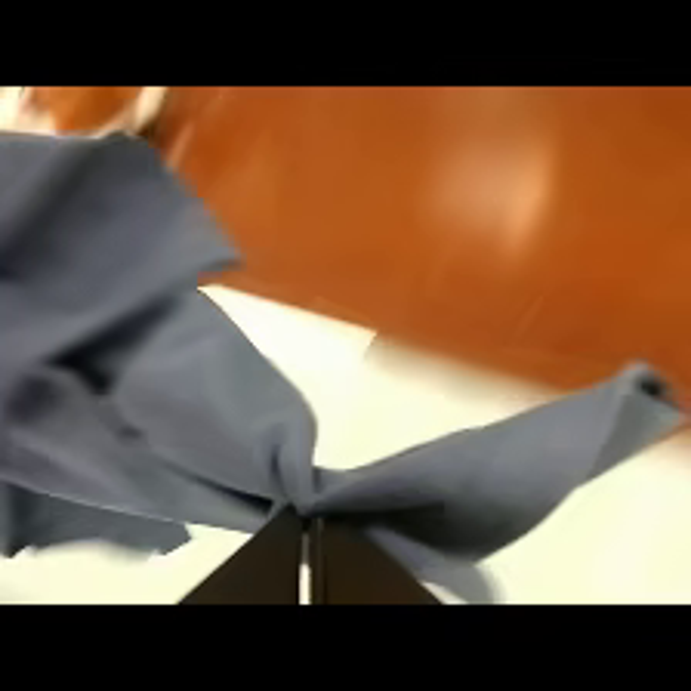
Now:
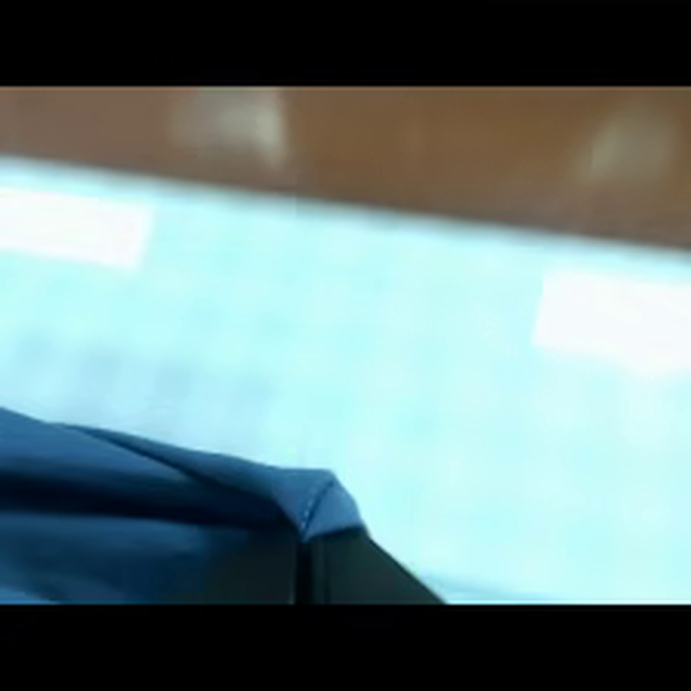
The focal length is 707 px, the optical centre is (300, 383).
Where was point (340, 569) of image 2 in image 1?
on the gripper
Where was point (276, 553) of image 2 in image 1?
on the gripper
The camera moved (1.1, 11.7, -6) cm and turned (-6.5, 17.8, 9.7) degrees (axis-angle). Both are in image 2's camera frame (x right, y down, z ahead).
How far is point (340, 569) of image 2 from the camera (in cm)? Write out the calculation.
Match in image 1: it moves with the camera, so can't triangulate
Estimated depth ≈ 14.9 cm
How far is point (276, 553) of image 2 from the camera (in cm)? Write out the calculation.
Match in image 1: it moves with the camera, so can't triangulate
Estimated depth ≈ 15.5 cm
